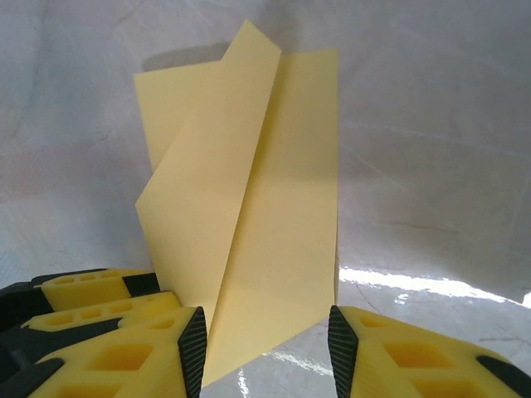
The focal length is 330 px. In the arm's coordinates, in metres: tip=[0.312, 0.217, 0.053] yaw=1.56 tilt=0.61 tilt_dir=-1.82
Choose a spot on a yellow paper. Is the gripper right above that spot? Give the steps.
Yellow paper: pixel (188, 205)
Where the gripper would land: (329, 259)
Gap right in the picture ≈ -0.073 m
Gap up in the picture ≈ 0.010 m
Picture right, in the arm's axes = (cos(yaw), sin(yaw)) = (cos(1.56), sin(1.56)) = (0.011, 1.000)
Picture up, in the arm's axes = (-sin(yaw), cos(yaw)) = (-1.000, 0.011)
Move = gap right * picture right + gap up * picture up = -0.073 * (0.011, 1.000) + 0.010 * (-1.000, 0.011) = (-0.011, -0.073) m
Goal = tip + move = (0.312, 0.217) + (-0.011, -0.073) = (0.301, 0.144) m
Distance to move = sqrt((-0.011)^2 + (-0.073)^2) = 0.074 m
Lined up (within 0.02 m)? 0.074 >= 0.02, so no
